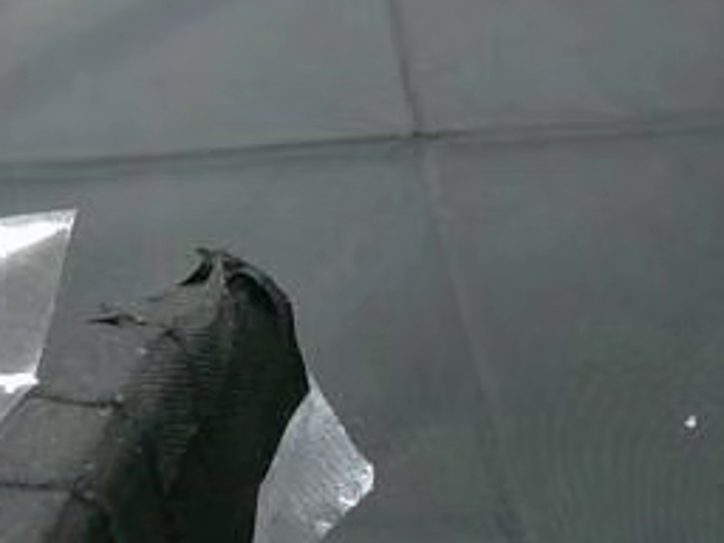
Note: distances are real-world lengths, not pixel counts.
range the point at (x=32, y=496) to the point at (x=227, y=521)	0.9 inches.
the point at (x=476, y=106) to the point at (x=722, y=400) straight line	4.3 inches.
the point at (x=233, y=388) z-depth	3.6 inches.
